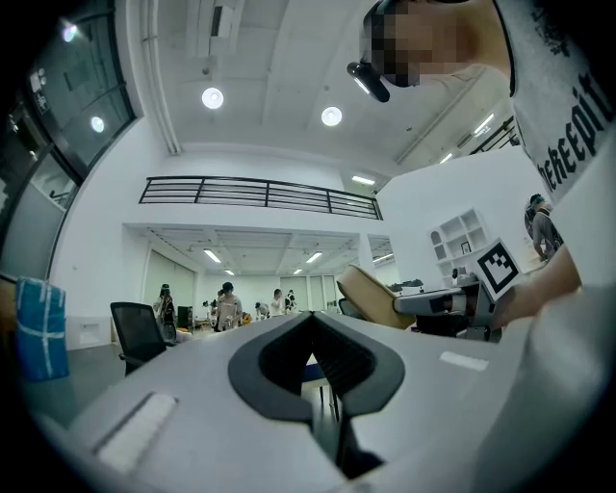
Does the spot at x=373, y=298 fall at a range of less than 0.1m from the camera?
no
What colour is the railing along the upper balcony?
The balcony railing is black.
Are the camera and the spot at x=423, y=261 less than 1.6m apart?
no
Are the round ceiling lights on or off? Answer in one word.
On
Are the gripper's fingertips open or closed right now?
Closed at the tips
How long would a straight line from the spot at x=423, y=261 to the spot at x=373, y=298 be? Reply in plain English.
Close to 3.20m.
